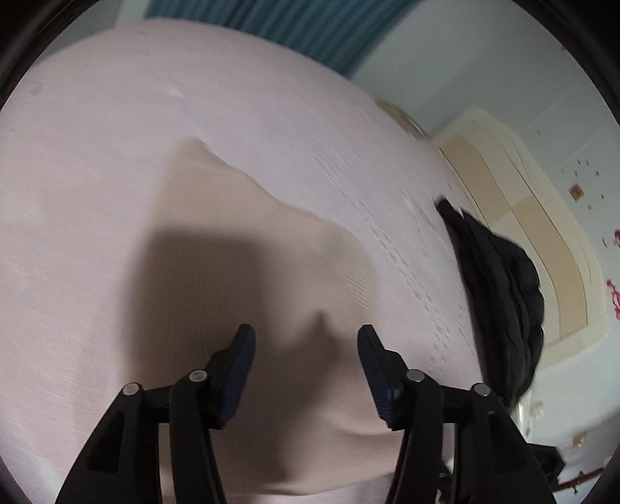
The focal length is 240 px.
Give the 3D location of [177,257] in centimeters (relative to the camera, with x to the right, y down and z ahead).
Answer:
(-11.0, -1.0, 18.1)

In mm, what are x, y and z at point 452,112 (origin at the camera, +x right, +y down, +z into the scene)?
(1233, -1317, 1394)

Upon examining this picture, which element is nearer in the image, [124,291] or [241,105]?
[124,291]

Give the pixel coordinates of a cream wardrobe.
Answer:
(515, 233)

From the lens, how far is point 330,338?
22.7 cm

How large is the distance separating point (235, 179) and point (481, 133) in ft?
5.770

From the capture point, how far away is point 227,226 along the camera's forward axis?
233 millimetres

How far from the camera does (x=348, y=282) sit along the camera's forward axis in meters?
0.280

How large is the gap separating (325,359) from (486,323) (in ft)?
1.502

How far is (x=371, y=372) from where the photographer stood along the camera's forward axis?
93mm

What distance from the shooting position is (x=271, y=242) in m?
0.251

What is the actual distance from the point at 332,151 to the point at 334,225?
218 millimetres

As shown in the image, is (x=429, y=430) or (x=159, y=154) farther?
(x=159, y=154)

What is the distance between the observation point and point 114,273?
0.464 feet

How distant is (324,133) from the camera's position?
0.465 metres

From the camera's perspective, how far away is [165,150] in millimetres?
220

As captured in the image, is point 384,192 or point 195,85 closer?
point 195,85

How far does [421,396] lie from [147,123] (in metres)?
0.389
